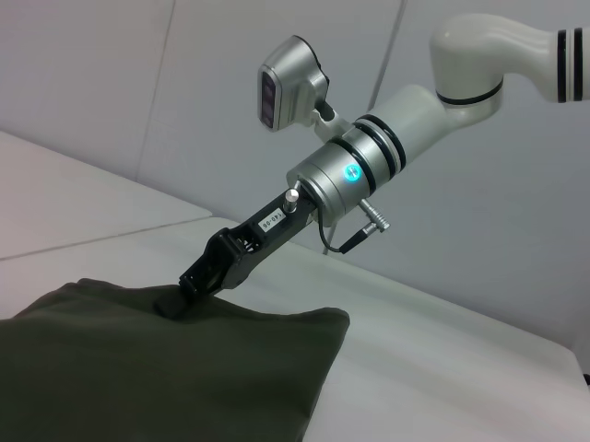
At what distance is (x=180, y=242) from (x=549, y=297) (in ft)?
1.681

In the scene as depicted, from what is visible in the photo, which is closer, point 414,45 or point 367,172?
point 367,172

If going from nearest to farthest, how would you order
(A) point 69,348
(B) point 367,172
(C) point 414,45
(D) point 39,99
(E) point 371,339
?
(A) point 69,348 → (B) point 367,172 → (E) point 371,339 → (C) point 414,45 → (D) point 39,99

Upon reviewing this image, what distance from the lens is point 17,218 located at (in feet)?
2.128

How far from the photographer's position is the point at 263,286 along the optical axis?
66.3 centimetres

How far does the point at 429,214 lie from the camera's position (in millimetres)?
826

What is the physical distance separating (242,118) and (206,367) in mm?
556

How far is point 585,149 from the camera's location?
74.5 centimetres

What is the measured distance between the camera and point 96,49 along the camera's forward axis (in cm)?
98.4

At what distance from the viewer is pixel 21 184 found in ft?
2.560

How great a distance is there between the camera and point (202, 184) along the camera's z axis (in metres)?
0.951

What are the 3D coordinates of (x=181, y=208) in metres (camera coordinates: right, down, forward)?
(-0.173, -0.025, 0.903)

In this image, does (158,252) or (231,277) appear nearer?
(231,277)

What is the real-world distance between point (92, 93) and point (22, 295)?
1.994 feet

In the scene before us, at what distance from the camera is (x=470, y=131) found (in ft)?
2.589

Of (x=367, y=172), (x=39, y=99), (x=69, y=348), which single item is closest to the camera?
(x=69, y=348)

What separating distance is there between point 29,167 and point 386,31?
0.576 m

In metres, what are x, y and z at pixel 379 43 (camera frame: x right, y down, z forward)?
(0.131, -0.262, 0.817)

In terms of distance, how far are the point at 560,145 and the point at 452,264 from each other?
0.708ft

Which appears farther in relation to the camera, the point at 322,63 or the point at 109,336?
the point at 322,63

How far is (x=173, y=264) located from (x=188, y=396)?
27.6 cm

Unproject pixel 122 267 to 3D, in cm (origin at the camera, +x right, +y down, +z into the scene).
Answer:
(-17.8, 4.6, 60.2)

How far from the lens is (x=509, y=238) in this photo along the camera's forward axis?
2.600ft
